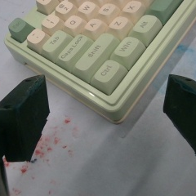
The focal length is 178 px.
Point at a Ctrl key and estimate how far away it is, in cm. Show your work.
Pixel: (109, 76)
Edges: (99, 88), (119, 63)
Span in pixels = √((119 − 99)² + (88 − 63)²) = 32 px
Actual span ≈ 2.2 cm
Depth = focal length × actual span ÷ span in pixels = 178 × 2.2 ÷ 32 = 12.2 cm
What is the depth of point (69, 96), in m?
0.157
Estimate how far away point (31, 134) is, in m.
0.085
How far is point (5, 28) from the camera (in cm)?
23.8
